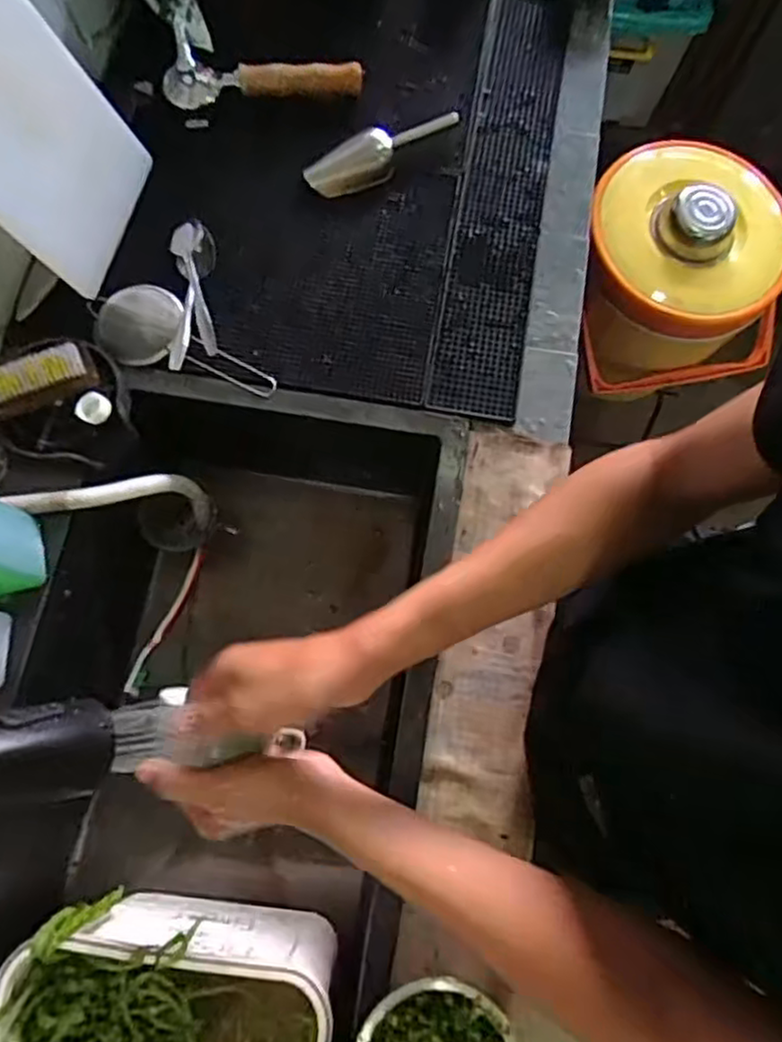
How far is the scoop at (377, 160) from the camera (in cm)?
80.3
